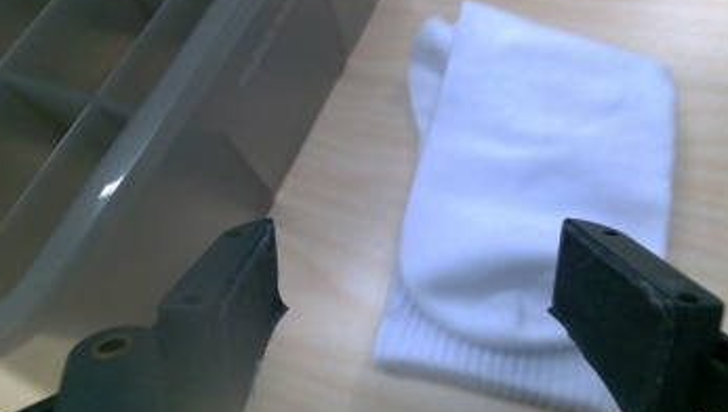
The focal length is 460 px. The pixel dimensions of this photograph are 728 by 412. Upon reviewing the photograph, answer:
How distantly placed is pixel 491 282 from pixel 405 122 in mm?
83

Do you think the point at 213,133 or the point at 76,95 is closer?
the point at 213,133

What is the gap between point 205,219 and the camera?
15.0cm

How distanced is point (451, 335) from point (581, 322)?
2.27 inches

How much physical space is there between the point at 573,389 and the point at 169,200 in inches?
5.03

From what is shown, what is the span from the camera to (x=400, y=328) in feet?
0.47

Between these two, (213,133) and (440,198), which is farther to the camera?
(440,198)

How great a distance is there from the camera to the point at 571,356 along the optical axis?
130mm

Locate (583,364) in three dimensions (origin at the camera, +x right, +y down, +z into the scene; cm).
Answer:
(6.4, 4.6, 12.9)

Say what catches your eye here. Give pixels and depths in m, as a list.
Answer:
- bin (91,127): 0.169 m
- sock (533,179): 0.154 m

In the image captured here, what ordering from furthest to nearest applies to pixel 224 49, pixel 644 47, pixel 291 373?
pixel 644 47
pixel 291 373
pixel 224 49

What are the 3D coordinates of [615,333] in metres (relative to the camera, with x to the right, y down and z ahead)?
(0.043, 0.022, 0.076)

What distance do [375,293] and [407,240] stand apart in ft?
0.08

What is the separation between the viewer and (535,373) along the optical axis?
0.430ft

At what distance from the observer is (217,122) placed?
0.14 m

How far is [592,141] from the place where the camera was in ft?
0.51

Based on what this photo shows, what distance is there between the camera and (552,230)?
142 mm

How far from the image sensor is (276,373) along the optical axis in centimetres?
15.8
